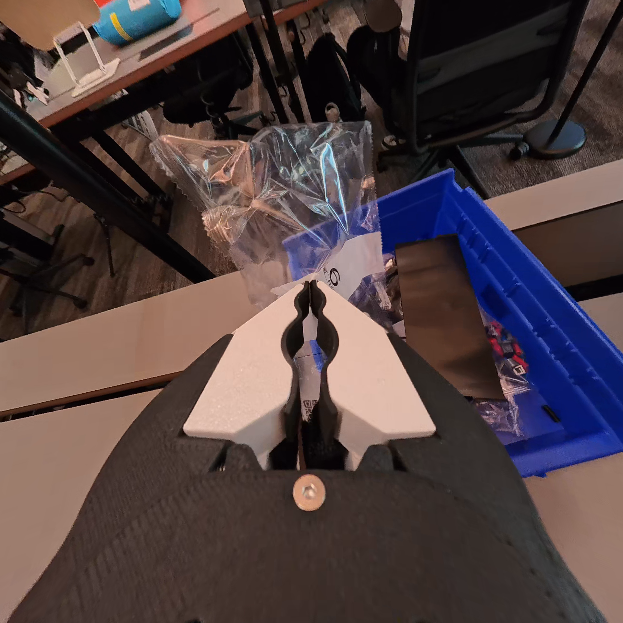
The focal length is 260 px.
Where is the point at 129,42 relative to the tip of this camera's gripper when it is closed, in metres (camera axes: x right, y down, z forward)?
(-0.830, -1.211, 1.041)

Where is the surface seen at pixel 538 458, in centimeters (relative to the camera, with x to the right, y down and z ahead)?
(18.4, 12.0, 21.3)

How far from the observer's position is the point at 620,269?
29.6 centimetres

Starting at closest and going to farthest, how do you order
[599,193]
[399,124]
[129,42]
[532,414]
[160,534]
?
1. [160,534]
2. [532,414]
3. [599,193]
4. [399,124]
5. [129,42]

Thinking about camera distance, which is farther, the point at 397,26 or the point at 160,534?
the point at 397,26

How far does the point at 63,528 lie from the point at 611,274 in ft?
2.493

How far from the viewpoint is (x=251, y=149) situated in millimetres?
147

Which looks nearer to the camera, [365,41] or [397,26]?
[397,26]

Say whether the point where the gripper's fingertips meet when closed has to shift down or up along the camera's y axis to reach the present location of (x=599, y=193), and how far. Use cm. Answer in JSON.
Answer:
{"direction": "up", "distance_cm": 13.6}

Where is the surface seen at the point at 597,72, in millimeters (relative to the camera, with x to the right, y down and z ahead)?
(1450, -1210, 1325)

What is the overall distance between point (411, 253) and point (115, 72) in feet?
4.920

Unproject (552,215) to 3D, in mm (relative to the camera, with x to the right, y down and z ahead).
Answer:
(317, -127, 344)

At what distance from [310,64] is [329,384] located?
6.544ft

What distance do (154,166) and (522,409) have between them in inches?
116.19

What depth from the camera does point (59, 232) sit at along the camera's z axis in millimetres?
2324

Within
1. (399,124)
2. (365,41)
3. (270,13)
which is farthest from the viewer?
(365,41)

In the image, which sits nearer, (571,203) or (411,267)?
(411,267)

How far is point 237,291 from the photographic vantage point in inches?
17.32

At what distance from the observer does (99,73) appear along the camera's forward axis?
1.097 m

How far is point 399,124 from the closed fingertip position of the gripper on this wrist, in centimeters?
113.9

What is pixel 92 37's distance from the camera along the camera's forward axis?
144.9 cm

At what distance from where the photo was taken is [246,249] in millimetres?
152

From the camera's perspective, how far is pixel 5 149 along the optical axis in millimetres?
1425

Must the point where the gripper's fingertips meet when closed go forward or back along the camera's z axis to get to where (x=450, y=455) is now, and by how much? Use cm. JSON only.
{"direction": "back", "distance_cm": 9.3}

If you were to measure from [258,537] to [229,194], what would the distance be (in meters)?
0.152

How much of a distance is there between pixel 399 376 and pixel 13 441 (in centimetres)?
67.9

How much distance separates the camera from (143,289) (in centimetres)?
169.4
